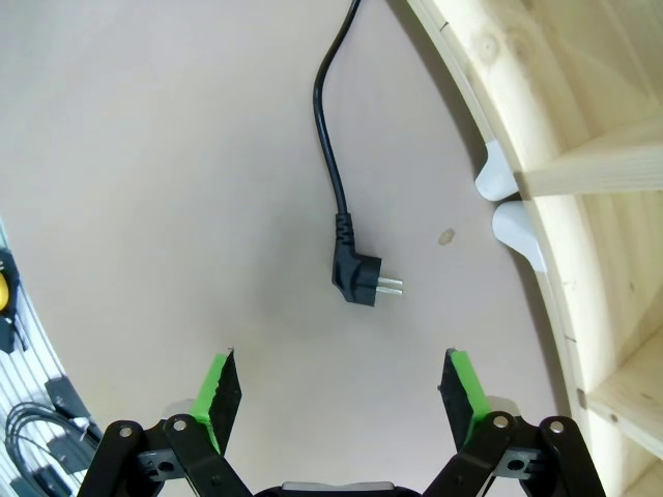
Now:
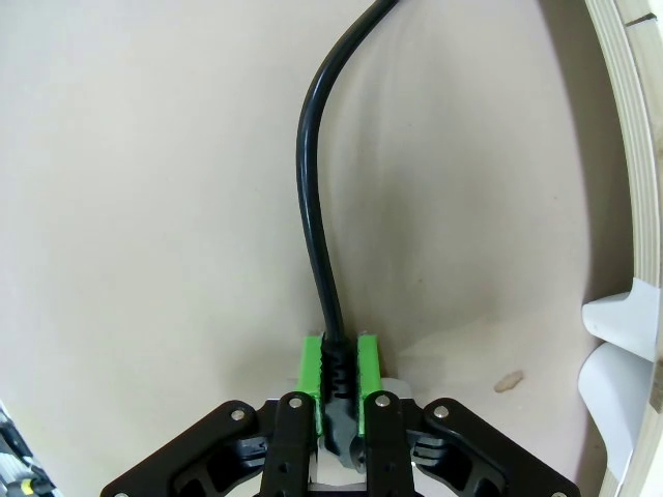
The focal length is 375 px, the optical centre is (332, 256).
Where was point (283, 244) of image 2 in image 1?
[299, 177]
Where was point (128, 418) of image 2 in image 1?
[202, 336]
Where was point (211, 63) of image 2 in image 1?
[244, 91]
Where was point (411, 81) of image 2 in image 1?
[348, 85]
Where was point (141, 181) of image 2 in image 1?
[210, 159]
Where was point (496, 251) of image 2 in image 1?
[412, 160]
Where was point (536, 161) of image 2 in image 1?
[420, 111]
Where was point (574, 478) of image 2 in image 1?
[530, 316]
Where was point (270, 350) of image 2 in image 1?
[301, 243]
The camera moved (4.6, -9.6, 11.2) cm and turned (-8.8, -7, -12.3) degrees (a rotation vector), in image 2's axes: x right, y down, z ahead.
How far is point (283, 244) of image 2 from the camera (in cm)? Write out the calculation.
In image 1: (299, 177)
Lens distortion: small
Corrected for the turn = (299, 177) rotated by (8.8, 7, 12.3) degrees = (369, 114)
Shift in y = 114 - 244 = -130 px
Pixels from centre = 114 - 256 = -142 px
Depth = (focal length * move down - pixels from centre * move ahead) / shift = (375 * (-9.6) - (-142) * 11.2) / (-130) = (-3600 - (-1590.4)) / (-130) = -2009.6 / (-130) = 15.5 cm
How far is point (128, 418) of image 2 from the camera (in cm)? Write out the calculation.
In image 1: (202, 336)
Lens distortion: too large to triangulate
Depth by eye ~ 18.3 cm
